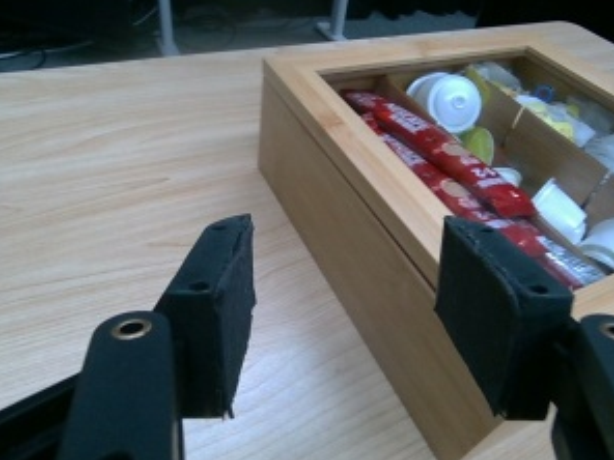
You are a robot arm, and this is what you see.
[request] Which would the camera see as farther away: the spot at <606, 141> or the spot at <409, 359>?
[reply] the spot at <606, 141>
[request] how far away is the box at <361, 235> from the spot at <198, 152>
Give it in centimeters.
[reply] 17.2 centimeters
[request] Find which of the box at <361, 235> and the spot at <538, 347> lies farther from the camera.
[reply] the box at <361, 235>
